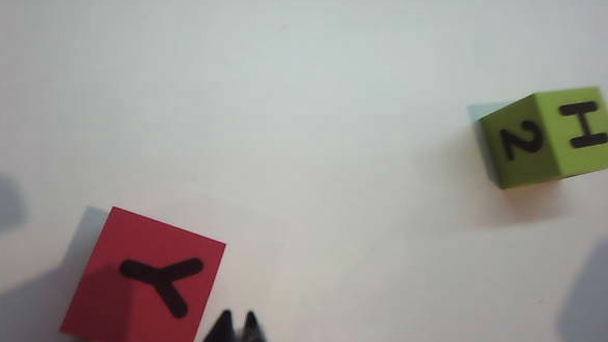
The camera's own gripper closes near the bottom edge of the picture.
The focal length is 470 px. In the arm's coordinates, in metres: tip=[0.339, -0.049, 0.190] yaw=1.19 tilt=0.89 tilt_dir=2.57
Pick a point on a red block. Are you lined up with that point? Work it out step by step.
Red block: at (141, 296)
Spot straight below the gripper: (195, 324)
Error right in the picture ~ -0.022 m
Error up in the picture ~ 0.010 m
Picture right, in the arm's axes = (cos(yaw), sin(yaw)) = (cos(1.19), sin(1.19)) = (0.372, 0.928)
Picture up, in the arm's axes = (-sin(yaw), cos(yaw)) = (-0.928, 0.372)
Move = error right * picture right + error up * picture up = -0.022 * (0.372, 0.928) + 0.010 * (-0.928, 0.372) = (-0.017, -0.017) m
New position = tip + move = (0.339, -0.049) + (-0.017, -0.017) = (0.322, -0.066) m
Length of the move = sqrt((-0.017)**2 + (-0.017)**2) = 0.024 m
Lined up (within 0.02 m)? 0.024 >= 0.02, so no
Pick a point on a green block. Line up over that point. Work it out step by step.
Green block: at (546, 137)
Spot straight below the gripper: (195, 324)
Error right in the picture ~ 0.190 m
Error up in the picture ~ 0.105 m
Picture right, in the arm's axes = (cos(yaw), sin(yaw)) = (cos(1.19), sin(1.19)) = (0.372, 0.928)
Picture up, in the arm's axes = (-sin(yaw), cos(yaw)) = (-0.928, 0.372)
Move = error right * picture right + error up * picture up = 0.190 * (0.372, 0.928) + 0.105 * (-0.928, 0.372) = (-0.027, 0.215) m
New position = tip + move = (0.339, -0.049) + (-0.027, 0.215) = (0.312, 0.166) m
Length of the move = sqrt((-0.027)**2 + 0.215**2) = 0.217 m
Already lined up (within 0.02 m)? 0.217 >= 0.02, so no
